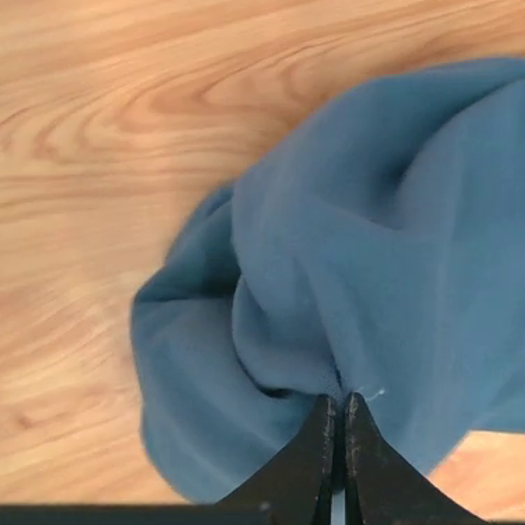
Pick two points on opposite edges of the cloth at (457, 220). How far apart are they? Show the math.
Actual size ≈ 17.5 cm
Edge pixels: (431, 69), (493, 429)
Size in the image = √((493 − 431)² + (429 − 69)²) = 365 px
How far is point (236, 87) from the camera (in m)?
0.247
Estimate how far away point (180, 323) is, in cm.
21.9
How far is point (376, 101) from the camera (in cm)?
22.4
